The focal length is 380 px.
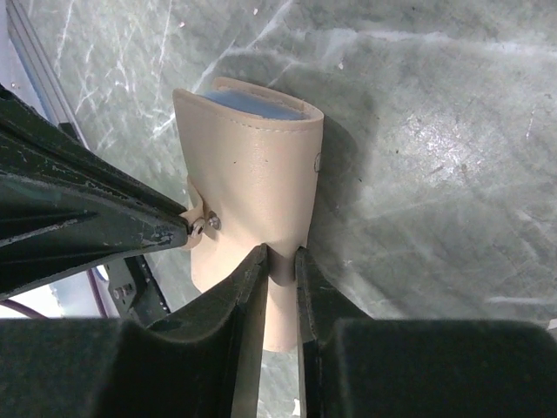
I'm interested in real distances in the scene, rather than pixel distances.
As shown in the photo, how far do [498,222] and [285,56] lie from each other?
10.2 centimetres

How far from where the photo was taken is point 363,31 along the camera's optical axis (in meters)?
0.12

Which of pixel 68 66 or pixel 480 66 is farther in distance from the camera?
pixel 68 66

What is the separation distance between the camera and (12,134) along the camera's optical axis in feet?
0.41

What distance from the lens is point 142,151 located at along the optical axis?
284 mm

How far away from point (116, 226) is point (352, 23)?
11.3 centimetres

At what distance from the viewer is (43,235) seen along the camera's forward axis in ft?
0.46

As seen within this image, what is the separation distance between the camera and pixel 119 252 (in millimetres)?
154

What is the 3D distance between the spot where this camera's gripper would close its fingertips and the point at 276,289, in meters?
0.01

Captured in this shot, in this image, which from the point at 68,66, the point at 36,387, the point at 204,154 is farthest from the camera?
the point at 68,66

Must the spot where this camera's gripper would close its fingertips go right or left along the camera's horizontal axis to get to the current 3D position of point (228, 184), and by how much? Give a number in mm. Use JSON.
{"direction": "left", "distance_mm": 20}

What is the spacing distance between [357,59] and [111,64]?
227 mm

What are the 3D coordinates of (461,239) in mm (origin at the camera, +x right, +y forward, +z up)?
(58, 117, -10)

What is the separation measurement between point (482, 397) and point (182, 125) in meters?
0.15

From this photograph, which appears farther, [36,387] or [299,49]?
[299,49]

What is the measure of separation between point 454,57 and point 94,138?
1.118 ft

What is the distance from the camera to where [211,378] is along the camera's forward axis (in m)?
0.05

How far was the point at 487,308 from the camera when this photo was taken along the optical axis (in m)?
0.12

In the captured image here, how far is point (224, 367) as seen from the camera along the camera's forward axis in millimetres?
63

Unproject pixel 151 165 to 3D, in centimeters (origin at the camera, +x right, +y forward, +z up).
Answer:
(-9.2, 27.8, 3.1)

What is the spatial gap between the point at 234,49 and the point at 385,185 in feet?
0.32

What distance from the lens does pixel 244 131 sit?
128 mm

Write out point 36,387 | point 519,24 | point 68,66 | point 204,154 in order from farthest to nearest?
1. point 68,66
2. point 204,154
3. point 519,24
4. point 36,387

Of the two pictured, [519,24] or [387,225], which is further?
[387,225]

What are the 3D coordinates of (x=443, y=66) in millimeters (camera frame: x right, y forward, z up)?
(48, 108, 42)

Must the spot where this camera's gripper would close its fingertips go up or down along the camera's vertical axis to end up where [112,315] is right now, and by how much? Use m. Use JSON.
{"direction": "down", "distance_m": 0.111}

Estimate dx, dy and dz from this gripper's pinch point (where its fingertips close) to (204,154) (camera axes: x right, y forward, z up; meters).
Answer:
(-0.031, 0.005, 0.040)
